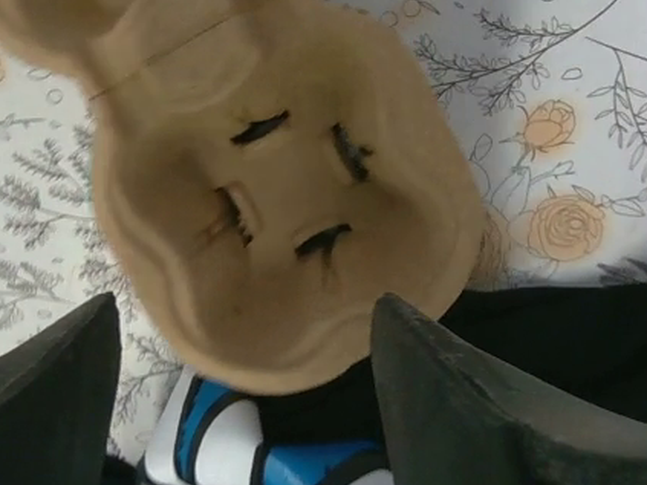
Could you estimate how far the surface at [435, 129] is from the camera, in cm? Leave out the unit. 18.7
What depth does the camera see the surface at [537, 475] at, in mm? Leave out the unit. 65
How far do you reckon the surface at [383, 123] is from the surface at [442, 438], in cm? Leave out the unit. 11.3
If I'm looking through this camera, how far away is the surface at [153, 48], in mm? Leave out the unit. 186
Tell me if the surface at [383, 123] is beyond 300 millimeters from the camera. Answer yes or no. no
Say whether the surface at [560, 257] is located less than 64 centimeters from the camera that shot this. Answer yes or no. yes
